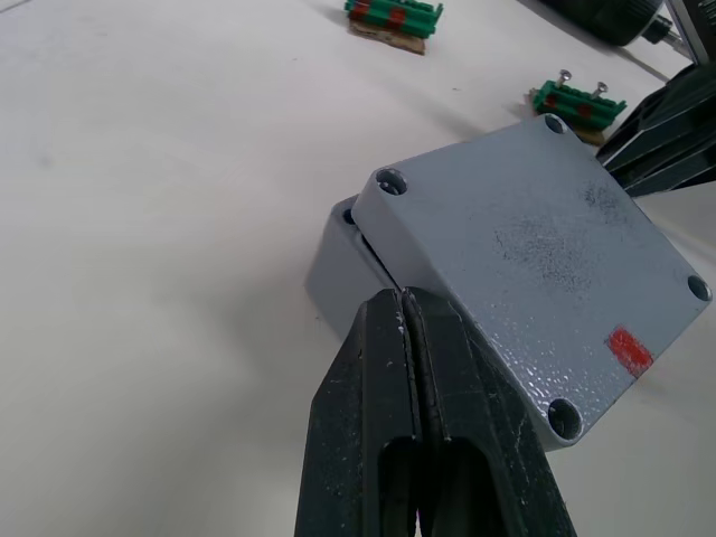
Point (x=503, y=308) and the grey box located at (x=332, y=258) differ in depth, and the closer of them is point (x=503, y=308).
